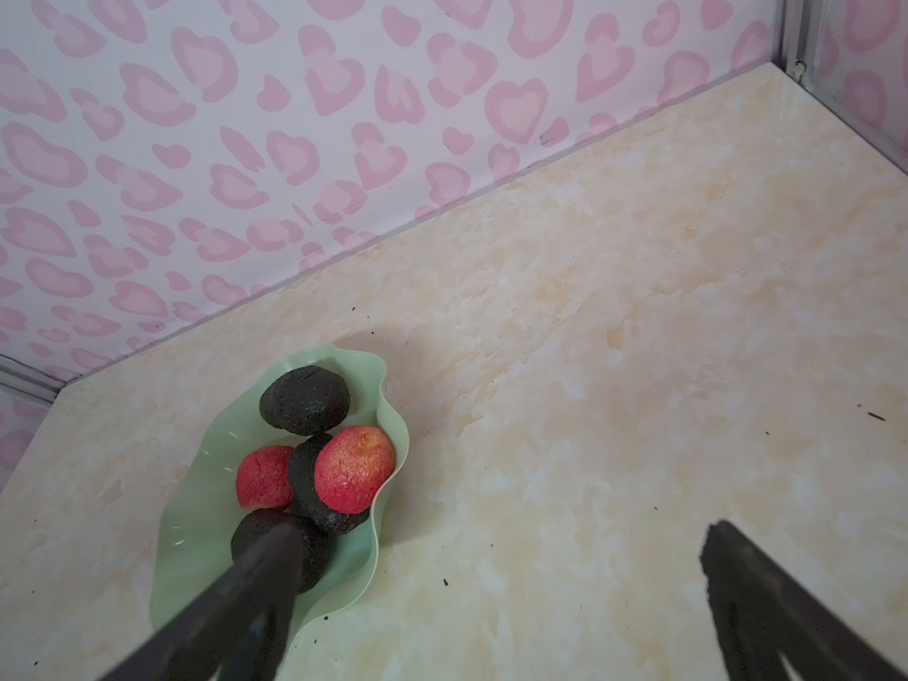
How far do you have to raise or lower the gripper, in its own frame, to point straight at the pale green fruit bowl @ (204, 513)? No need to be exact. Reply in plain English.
You'd move 217 millimetres down.
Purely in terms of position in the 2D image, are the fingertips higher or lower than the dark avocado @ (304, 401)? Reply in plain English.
The fingertips are lower in the 2D image.
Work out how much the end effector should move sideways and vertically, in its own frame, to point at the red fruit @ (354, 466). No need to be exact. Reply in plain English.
Shift 97 millimetres left and 137 millimetres down.
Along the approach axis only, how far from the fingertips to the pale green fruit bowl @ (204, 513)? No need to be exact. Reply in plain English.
183 millimetres along the approach axis.
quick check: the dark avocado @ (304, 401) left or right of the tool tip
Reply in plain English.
It's left for the dark avocado @ (304, 401).
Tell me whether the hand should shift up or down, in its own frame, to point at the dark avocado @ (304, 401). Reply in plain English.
Shift down.
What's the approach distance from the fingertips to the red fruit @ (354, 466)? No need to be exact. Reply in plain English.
154 millimetres in the pointing direction.
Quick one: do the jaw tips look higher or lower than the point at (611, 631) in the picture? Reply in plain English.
In the picture, the jaw tips appear higher than the point at (611, 631).
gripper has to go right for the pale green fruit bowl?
No.
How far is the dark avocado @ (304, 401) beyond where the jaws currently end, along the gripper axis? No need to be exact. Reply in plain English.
Close to 201 millimetres.
